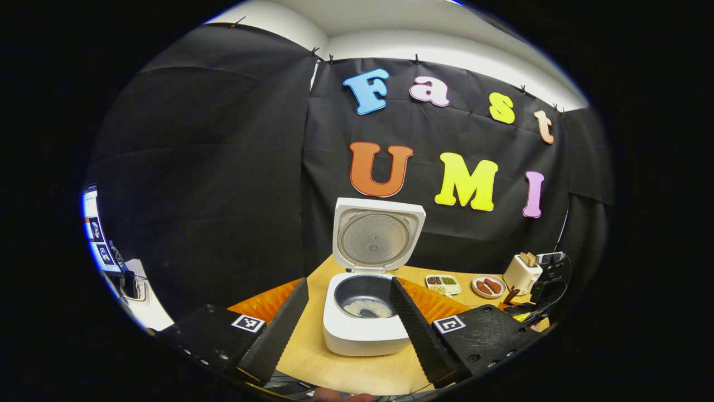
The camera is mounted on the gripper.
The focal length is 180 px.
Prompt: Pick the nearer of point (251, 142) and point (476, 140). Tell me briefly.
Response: Should be point (251, 142).

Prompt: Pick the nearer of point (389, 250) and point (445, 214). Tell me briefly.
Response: Should be point (389, 250).

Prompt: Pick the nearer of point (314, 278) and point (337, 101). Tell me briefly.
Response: Should be point (314, 278).

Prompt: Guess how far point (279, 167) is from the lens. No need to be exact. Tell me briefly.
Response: Approximately 29 inches.

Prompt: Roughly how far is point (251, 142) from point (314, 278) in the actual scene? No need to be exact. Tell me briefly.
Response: Around 25 inches.

